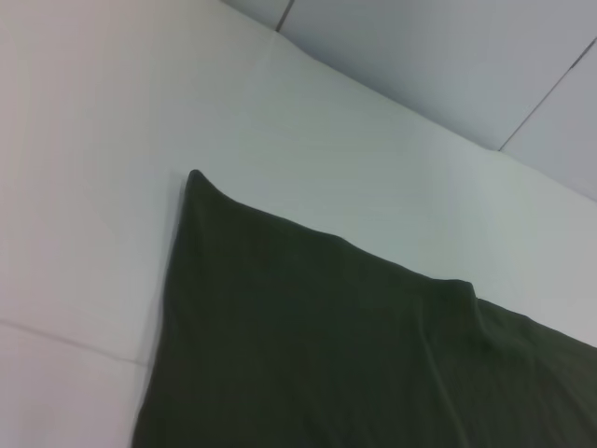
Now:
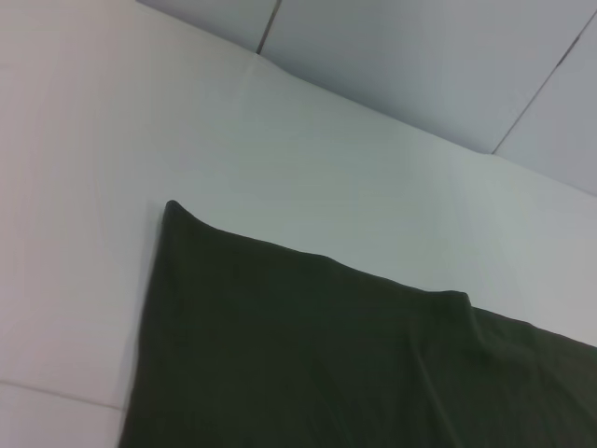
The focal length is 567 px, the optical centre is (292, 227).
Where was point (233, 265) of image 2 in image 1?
[252, 238]
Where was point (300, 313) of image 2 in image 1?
[315, 290]
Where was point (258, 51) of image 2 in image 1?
[278, 29]
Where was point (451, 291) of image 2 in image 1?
[457, 280]
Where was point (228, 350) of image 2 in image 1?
[246, 319]
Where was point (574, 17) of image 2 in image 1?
[592, 22]
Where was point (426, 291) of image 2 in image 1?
[433, 278]
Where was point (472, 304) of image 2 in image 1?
[475, 294]
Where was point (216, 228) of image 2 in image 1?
[236, 201]
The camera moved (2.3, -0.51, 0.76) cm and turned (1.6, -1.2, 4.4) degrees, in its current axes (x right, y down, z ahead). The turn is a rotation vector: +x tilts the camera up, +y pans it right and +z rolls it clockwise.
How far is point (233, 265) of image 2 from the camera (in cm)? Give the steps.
In image 1: (252, 238)
Lens distortion: small
With the camera's turn undone = (252, 238) rotated by (-1.6, 1.2, -4.4) degrees = (265, 256)
Shift in x = 265 - 233 = 32 px
Pixels from centre = 265 - 292 = -27 px
Depth = (focal length * move right - pixels from centre * move ahead) / shift = (567 * 2.3 - (-27) * 0.76) / 32 = (1304.1 - (-20.52)) / 32 = 1324.62 / 32 = 41.4 cm
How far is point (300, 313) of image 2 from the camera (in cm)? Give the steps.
In image 1: (315, 290)
Lens distortion: small
With the camera's turn undone = (315, 290) rotated by (-1.6, 1.2, -4.4) degrees = (332, 304)
Shift in x = 332 - 300 = 32 px
Pixels from centre = 332 - 292 = 40 px
Depth = (focal length * move right - pixels from centre * move ahead) / shift = (567 * 2.3 - 40 * 0.76) / 32 = (1304.1 - 30.4) / 32 = 1273.7 / 32 = 39.8 cm
